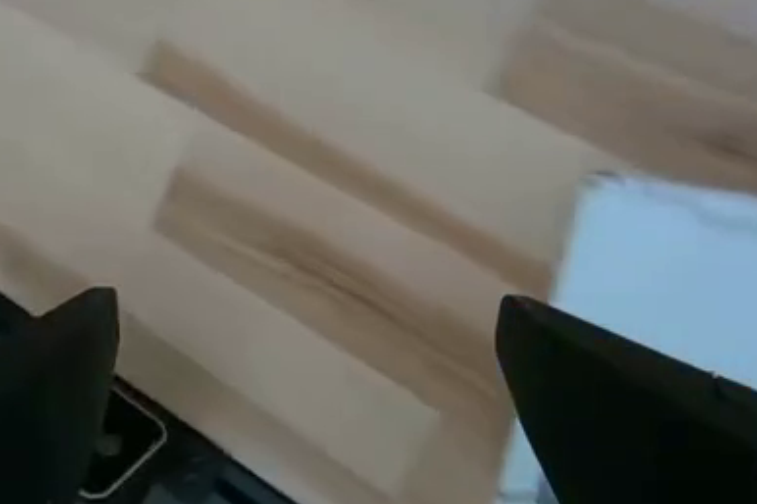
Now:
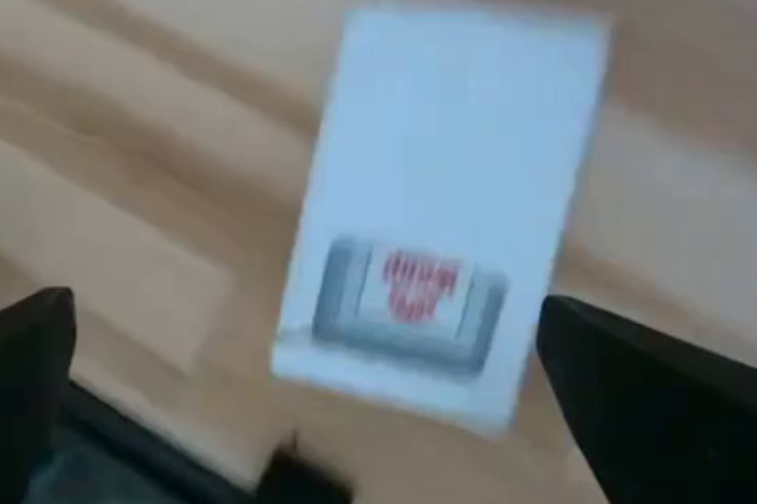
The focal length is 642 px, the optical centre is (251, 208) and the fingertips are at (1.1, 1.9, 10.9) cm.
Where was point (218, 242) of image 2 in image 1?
[426, 381]
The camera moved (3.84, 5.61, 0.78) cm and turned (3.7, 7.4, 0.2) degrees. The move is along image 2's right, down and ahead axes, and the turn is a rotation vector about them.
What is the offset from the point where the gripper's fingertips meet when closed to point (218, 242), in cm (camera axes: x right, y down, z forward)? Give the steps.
Same point in image 1: (426, 381)
Lens distortion: small
With the camera's turn undone = (426, 381) rotated by (-3.7, -7.4, -0.2) degrees = (343, 421)
Disparity in y = 421 - 242 = 179 px
Pixels from centre = 421 - 208 = 213 px
Depth = (focal length * move down - pixels from centre * move ahead) / disparity = (642 * 5.61 - 213 * 0.78) / 179 = (3601.62 - 166.14) / 179 = 3435.48 / 179 = 19.2 cm
Right of the camera = (x - centre x) * depth / focal length = (218 - 251) * 19.2 / 642 = -1.0 cm
Down from the camera = (y - centre y) * depth / focal length = (242 - 208) * 19.2 / 642 = 1.0 cm
From the fingertips = (right, down, depth) - fingertips = (-1.0, 1.0, 19.2) - (1.1, 1.9, 10.9) = (-2.1, -0.9, 8.3) cm
Between the fingers? no
